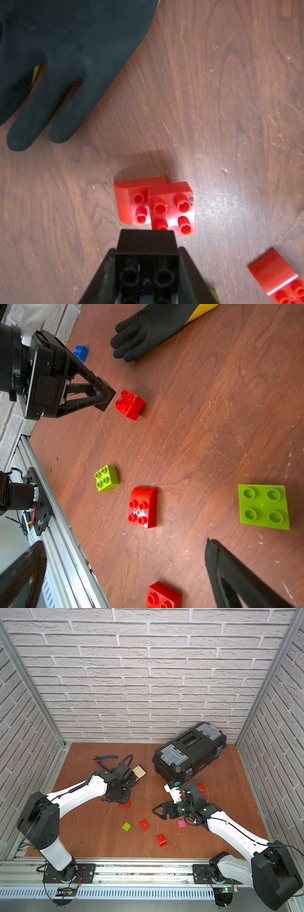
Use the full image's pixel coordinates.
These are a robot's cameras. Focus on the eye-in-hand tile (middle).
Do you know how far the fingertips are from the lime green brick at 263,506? roughly 12.0 cm
